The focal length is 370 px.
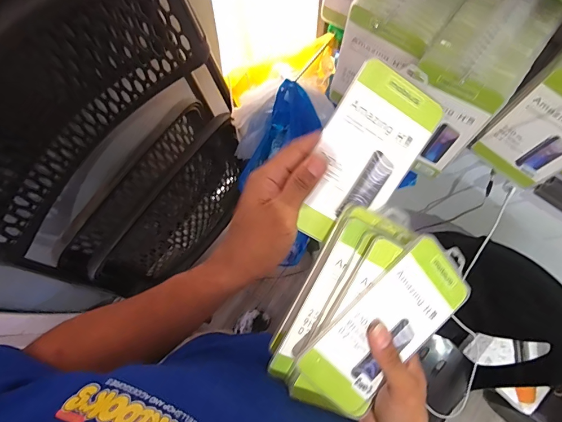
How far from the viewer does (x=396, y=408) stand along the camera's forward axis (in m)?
0.31

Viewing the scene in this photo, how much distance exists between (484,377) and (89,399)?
961 mm

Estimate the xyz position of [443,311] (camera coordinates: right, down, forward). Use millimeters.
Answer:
(154, 95, 342)

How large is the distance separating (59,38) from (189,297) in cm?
41.7

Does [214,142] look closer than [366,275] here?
No

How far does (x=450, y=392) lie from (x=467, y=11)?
920mm

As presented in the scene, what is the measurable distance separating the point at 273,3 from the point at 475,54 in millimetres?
707

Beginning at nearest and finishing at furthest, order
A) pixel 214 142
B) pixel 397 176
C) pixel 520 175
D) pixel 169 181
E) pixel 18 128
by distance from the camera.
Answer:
pixel 397 176
pixel 520 175
pixel 18 128
pixel 169 181
pixel 214 142

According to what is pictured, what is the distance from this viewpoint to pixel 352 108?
1.063ft

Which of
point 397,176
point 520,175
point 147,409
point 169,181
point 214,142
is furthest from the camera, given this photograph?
point 214,142

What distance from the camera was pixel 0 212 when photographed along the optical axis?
1.939 feet

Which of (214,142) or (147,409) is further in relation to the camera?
(214,142)

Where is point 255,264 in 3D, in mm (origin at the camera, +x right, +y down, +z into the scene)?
(-22, 46, 316)

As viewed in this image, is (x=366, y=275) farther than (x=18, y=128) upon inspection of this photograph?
No

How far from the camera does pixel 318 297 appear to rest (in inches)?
13.07

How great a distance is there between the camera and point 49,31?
0.49 m

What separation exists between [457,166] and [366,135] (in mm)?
535

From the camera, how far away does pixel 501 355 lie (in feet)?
3.29

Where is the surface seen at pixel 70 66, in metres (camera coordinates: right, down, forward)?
(-0.307, -0.210, 0.556)

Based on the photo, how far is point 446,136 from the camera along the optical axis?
1.366 ft

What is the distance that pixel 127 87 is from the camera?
0.64 meters

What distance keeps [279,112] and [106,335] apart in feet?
1.38

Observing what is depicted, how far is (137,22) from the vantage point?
56.2cm
